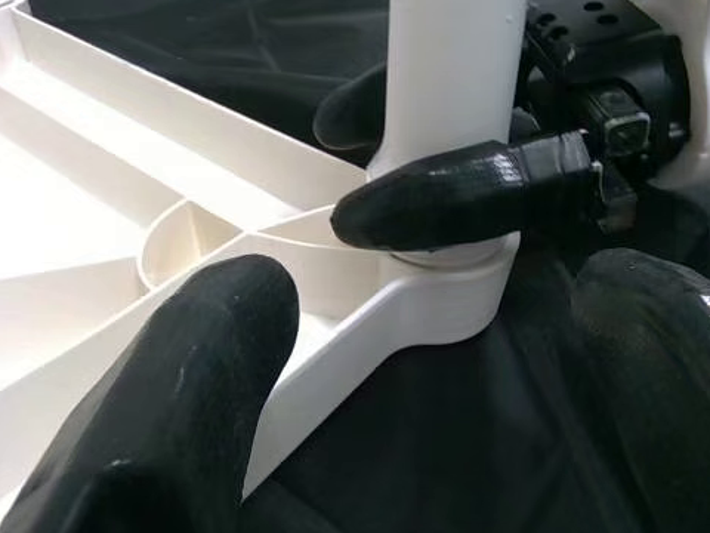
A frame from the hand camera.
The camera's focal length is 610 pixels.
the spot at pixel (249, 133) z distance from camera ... 9 inches.
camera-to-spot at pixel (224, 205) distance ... 9 inches.
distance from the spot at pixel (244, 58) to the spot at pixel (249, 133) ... 5 inches.
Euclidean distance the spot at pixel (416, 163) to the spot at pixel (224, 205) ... 4 inches.
